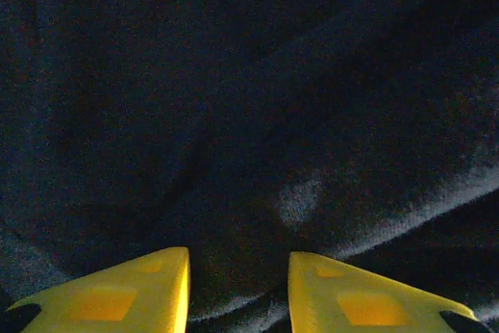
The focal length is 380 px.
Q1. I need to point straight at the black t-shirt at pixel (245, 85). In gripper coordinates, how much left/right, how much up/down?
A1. Right: 0.2 centimetres; up: 3.8 centimetres

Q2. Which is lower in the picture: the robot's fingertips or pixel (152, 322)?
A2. Pixel (152, 322)

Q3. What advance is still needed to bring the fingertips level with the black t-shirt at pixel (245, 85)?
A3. About 3.1 centimetres

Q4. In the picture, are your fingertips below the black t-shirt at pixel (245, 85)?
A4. Yes

